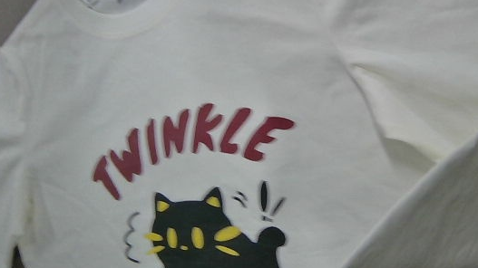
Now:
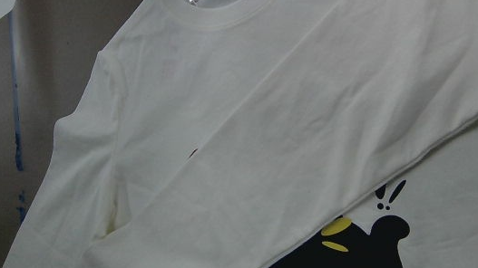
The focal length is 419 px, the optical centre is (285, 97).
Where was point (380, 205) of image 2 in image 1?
[263, 218]
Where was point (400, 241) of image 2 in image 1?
[279, 249]
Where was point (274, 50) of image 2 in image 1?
[171, 65]
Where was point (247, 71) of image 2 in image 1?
[146, 83]
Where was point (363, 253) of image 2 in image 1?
[249, 257]
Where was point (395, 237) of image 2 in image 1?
[275, 245]
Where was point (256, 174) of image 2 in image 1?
[158, 183]
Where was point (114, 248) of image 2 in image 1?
[34, 244]
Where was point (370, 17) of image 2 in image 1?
[257, 42]
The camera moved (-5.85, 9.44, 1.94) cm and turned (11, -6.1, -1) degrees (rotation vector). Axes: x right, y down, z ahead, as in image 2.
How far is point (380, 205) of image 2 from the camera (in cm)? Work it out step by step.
Match in image 1: (263, 218)
Lens distortion: small
Corrected for the turn = (263, 218) rotated by (-11, 6.1, 1) degrees = (305, 311)
Disparity in y = 311 − 205 = 106 px
Pixels from centre = 311 − 97 = 214 px
Depth = (focal length × move down − pixels from centre × move ahead) / disparity = (419 × 9.44 − 214 × 1.94) / 106 = (3955.36 − 415.16) / 106 = 3540.2 / 106 = 33.4 cm
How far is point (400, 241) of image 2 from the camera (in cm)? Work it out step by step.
Match in image 1: (279, 249)
Lens distortion: small
Corrected for the turn = (279, 249) rotated by (-11, 6.1, 1) degrees = (322, 349)
Disparity in y = 349 − 241 = 108 px
Pixels from centre = 349 − 97 = 252 px
Depth = (focal length × move down − pixels from centre × move ahead) / disparity = (419 × 9.44 − 252 × 1.94) / 108 = (3955.36 − 488.88) / 108 = 3466.48 / 108 = 32.1 cm
